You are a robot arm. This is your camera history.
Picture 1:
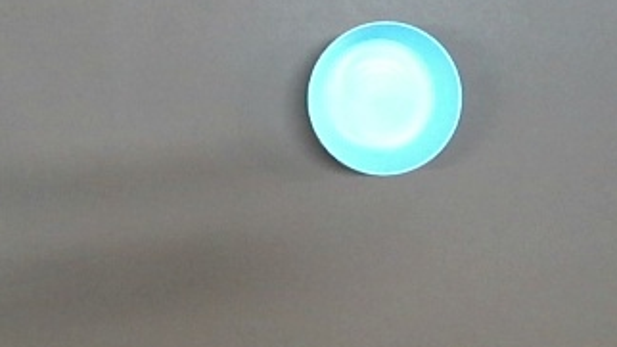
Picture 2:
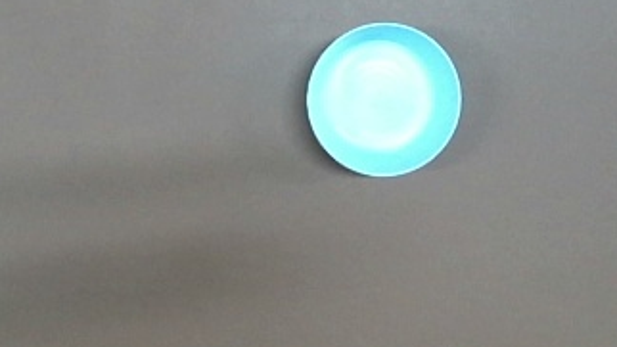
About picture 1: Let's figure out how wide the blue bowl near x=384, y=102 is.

12.7 centimeters.

